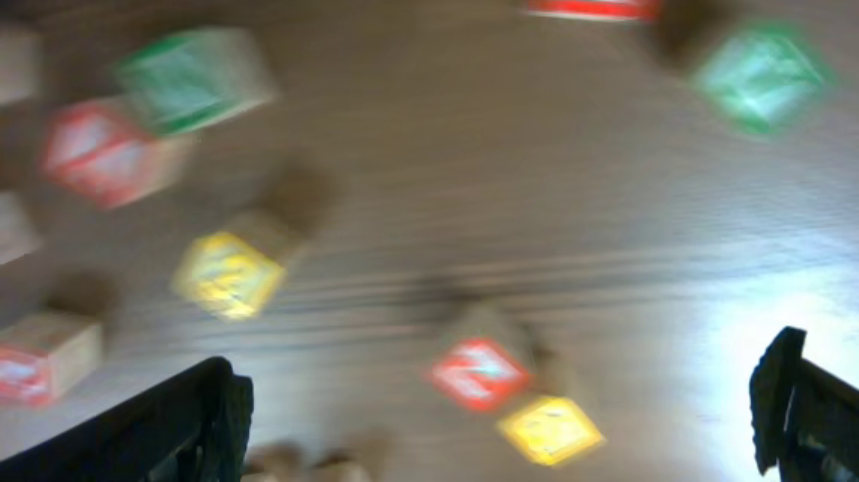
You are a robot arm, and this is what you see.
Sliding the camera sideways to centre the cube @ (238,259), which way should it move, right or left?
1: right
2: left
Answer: 2: left
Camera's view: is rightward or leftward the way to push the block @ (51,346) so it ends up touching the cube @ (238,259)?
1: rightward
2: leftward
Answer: 1: rightward
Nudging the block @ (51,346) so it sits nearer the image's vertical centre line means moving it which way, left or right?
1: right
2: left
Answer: 1: right
